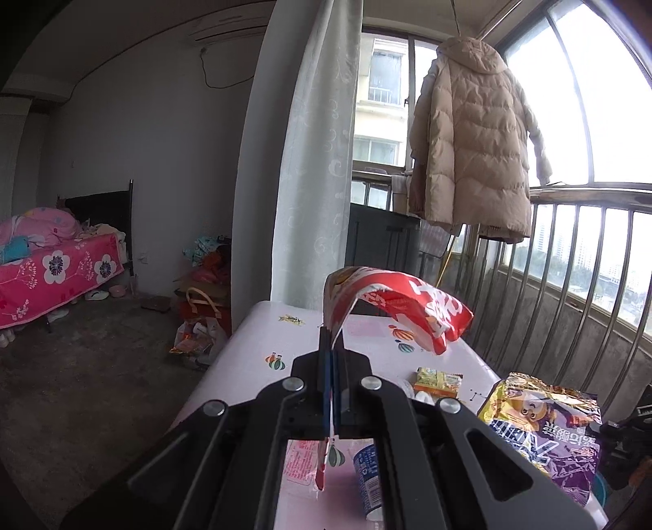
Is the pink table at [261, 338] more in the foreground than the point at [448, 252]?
yep
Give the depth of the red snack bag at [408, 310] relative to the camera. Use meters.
0.128
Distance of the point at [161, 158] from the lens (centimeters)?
144.6
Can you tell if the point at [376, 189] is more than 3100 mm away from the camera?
nope
